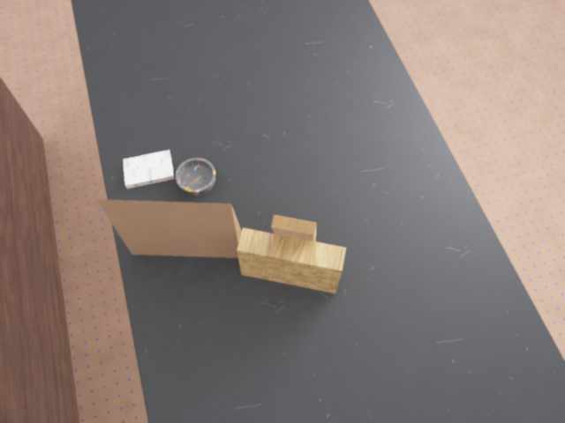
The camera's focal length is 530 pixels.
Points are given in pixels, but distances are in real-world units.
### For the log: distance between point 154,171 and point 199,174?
~6.9 centimetres

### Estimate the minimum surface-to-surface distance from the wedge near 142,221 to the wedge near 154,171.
~7.4 centimetres

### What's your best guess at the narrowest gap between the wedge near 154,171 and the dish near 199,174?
~0.5 centimetres

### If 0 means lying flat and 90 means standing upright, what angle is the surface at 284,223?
~16 degrees

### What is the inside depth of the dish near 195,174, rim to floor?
~1.3 centimetres

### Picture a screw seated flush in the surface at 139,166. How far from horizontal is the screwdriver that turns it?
~80 degrees

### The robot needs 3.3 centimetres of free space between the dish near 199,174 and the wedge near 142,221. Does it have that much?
Yes

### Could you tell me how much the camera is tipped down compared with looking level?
~63 degrees

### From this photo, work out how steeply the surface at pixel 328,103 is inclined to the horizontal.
~0 degrees

